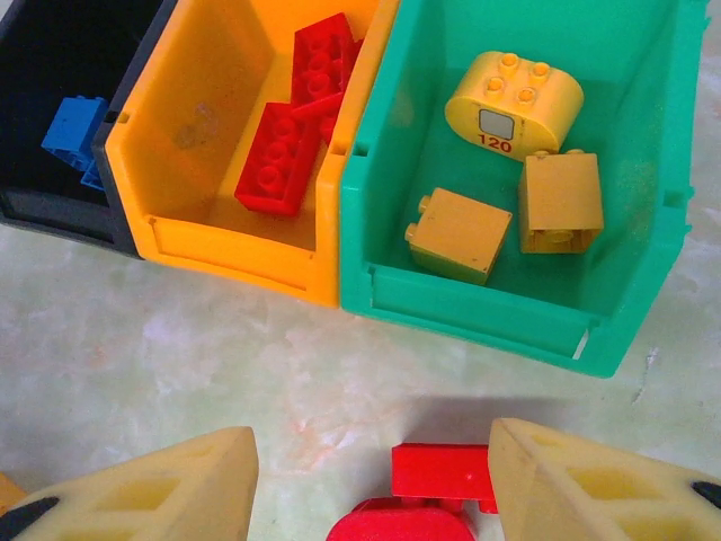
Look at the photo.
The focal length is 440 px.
Query: Where should a text box go to avoid covering the black bin at (x=34, y=203), left or right?
Result: Right.
Query: Dragging the green bin at (x=473, y=310) to the right in the image: toward the centre or away from the centre?
Result: Away from the centre.
